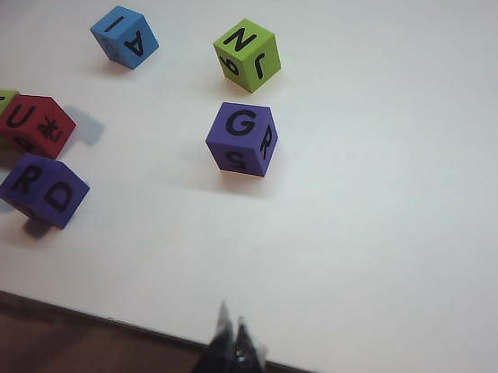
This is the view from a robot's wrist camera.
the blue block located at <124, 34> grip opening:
70 mm
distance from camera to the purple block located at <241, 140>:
381 mm
